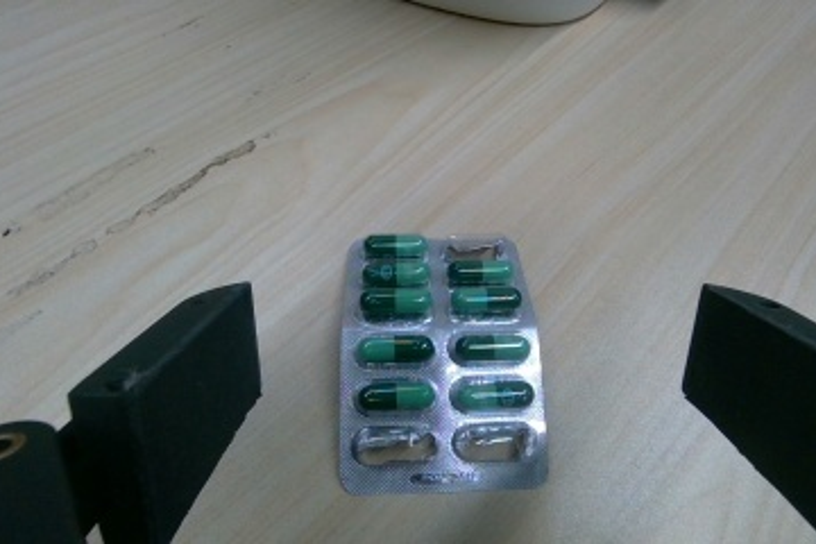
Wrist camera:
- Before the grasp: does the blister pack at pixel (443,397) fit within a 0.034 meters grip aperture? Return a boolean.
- false
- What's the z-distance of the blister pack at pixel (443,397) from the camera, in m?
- 0.142 meters
